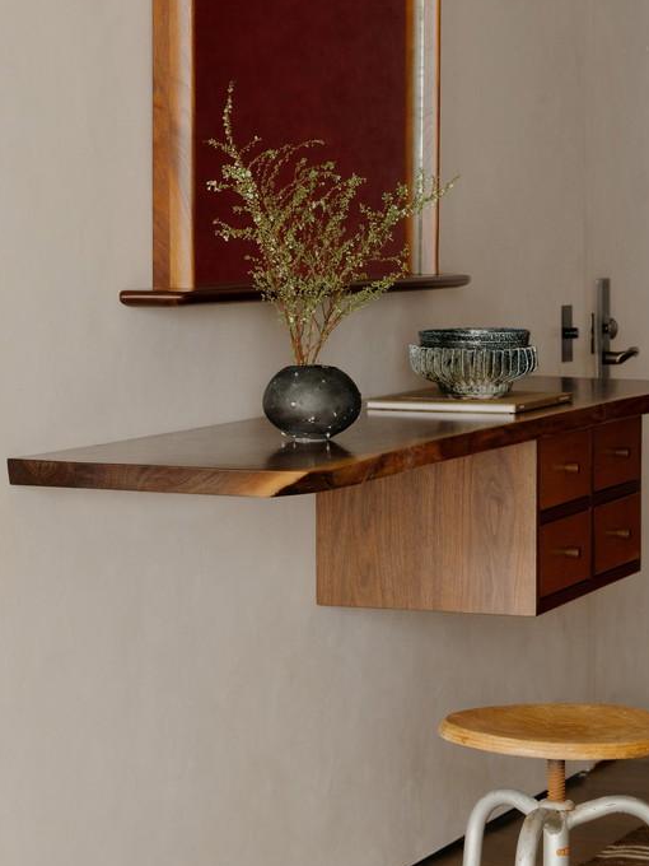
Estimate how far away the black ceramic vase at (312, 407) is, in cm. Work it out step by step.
Opposite edges: (262, 402), (362, 403)
Real span ≈ 13.0 cm
Apparent span = √((362 - 262)² + (403 - 402)²) = 100 px
Focal length ≈ 1880 px
Depth = focal length × real span / apparent span = 1880 × 13.0 / 100 = 244.4 cm
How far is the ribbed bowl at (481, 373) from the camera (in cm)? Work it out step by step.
Opposite edges: (410, 366), (536, 367)
Real span ≈ 19.6 cm
Apparent span = √((536 - 410)² + (367 - 366)²) = 126 px
Depth = focal length × real span / apparent span = 1880 × 19.6 / 126 = 292.4 cm
